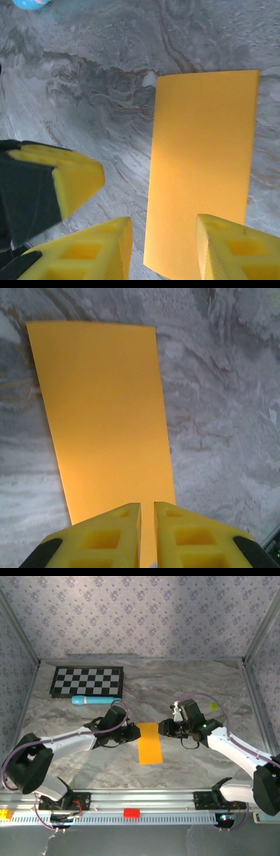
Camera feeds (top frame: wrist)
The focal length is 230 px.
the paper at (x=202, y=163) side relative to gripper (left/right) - right
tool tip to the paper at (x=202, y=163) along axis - 0.108 metres
